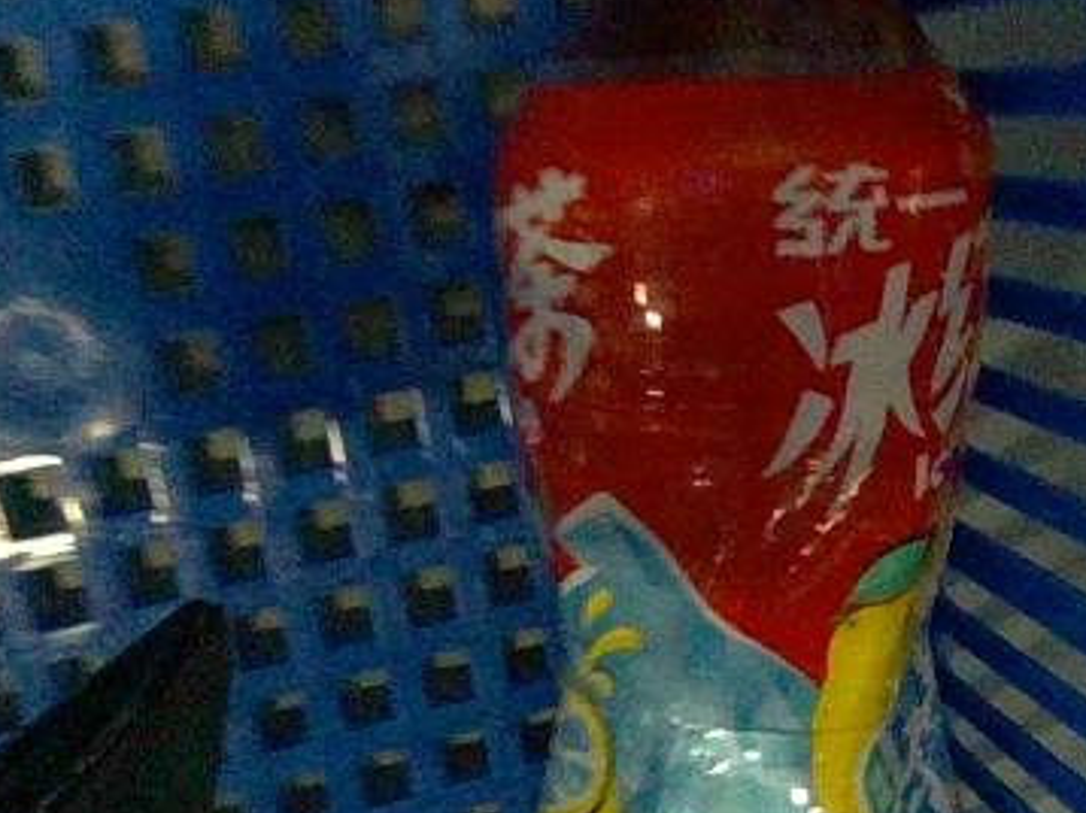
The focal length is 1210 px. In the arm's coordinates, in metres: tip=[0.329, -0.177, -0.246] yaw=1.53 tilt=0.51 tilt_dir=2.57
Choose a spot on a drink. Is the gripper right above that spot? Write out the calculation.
Drink: at (744, 395)
Spot straight below the gripper: (567, 521)
Gap right in the image: about 0.015 m
Gap up in the image: about 0.018 m
Image right, in the arm's axes = (cos(yaw), sin(yaw)) = (cos(1.53), sin(1.53)) = (0.041, 0.999)
Image up, in the arm's axes = (-sin(yaw), cos(yaw)) = (-0.999, 0.041)
Move = gap right * image right + gap up * image up = 0.015 * (0.041, 0.999) + 0.018 * (-0.999, 0.041) = (-0.017, 0.016) m
Goal = tip + move = (0.329, -0.177) + (-0.017, 0.016) = (0.312, -0.161) m
Distance to move = sqrt((-0.017)^2 + 0.016^2) = 0.023 m
Lined up (within 0.02 m)? 0.023 >= 0.02, so no
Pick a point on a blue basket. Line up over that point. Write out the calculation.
Blue basket: at (7, 244)
Spot straight below the gripper: (567, 521)
Gap right in the image: about -0.071 m
Gap up in the image: about 0.033 m
Image right, in the arm's axes = (cos(yaw), sin(yaw)) = (cos(1.53), sin(1.53)) = (0.041, 0.999)
Image up, in the arm's axes = (-sin(yaw), cos(yaw)) = (-0.999, 0.041)
Move = gap right * image right + gap up * image up = -0.071 * (0.041, 0.999) + 0.033 * (-0.999, 0.041) = (-0.036, -0.070) m
Goal = tip + move = (0.329, -0.177) + (-0.036, -0.070) = (0.293, -0.247) m
Distance to move = sqrt((-0.036)^2 + (-0.070)^2) = 0.079 m
Lined up before the move (within 0.02 m)? 0.079 >= 0.02, so no
